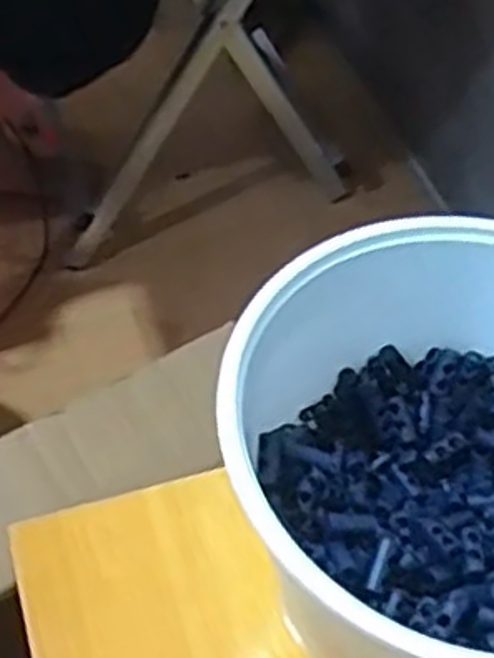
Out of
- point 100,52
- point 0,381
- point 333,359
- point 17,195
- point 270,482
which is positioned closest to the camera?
point 270,482

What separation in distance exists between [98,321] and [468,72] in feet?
1.676

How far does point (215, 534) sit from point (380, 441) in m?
0.076

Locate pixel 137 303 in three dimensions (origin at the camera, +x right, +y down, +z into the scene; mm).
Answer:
(-121, -29, 1109)

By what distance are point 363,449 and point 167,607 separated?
9.6 cm

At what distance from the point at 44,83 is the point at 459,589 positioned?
0.768 m

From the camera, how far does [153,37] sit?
1.192m

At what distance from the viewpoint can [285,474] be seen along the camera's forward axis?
1.148 feet

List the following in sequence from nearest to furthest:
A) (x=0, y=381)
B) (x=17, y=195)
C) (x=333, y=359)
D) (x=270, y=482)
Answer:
(x=270, y=482)
(x=333, y=359)
(x=0, y=381)
(x=17, y=195)

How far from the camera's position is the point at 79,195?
1269mm

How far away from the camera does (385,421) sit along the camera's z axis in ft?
1.295

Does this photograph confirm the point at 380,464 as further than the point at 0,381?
No

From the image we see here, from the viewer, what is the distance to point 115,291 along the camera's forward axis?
1137mm

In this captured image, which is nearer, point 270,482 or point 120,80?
point 270,482

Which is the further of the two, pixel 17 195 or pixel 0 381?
pixel 17 195

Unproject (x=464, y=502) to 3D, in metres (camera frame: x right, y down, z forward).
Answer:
(0.079, 0.063, 0.368)

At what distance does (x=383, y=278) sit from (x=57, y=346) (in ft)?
2.544

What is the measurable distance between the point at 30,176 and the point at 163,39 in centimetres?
23.5

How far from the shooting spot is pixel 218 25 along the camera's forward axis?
3.179ft

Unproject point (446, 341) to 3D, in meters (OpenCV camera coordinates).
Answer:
(0.080, 0.005, 0.400)

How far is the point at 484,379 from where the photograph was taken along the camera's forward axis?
0.398 meters

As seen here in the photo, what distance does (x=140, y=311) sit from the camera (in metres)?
1.109

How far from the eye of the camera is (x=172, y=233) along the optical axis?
1.179 meters
